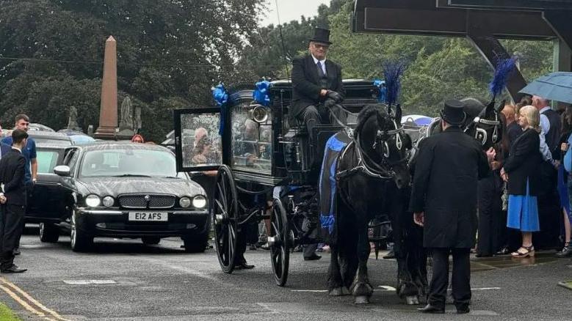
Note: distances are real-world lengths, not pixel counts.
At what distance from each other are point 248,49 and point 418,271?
5072cm

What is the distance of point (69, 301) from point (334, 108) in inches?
142

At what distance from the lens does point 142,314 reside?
1083cm

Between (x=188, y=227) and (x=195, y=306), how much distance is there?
7.01 m

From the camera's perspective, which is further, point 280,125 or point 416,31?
point 416,31

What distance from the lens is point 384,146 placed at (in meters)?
11.6

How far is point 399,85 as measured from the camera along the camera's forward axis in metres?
12.1

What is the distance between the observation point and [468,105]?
12.3 m

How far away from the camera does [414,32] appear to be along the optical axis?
72.6 ft

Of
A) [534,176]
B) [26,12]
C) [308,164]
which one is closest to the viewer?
[308,164]

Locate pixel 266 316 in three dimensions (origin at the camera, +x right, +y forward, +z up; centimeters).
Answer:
(-16, 1063, -132)

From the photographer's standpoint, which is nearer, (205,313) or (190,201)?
(205,313)

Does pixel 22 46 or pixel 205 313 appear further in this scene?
pixel 22 46

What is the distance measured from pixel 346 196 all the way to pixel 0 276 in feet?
14.7

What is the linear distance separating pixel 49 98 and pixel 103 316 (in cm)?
5072

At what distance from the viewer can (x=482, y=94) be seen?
214 feet

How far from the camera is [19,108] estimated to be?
60625 millimetres

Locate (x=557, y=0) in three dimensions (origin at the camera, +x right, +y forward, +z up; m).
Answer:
(3.90, 18.20, 2.30)

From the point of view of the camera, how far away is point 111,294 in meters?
12.5

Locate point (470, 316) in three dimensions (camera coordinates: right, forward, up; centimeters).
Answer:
(156, 1076, -133)

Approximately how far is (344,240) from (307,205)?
1.08 m

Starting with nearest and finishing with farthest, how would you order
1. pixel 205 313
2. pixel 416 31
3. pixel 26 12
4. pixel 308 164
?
pixel 205 313
pixel 308 164
pixel 416 31
pixel 26 12

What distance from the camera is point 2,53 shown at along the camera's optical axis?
65500 millimetres
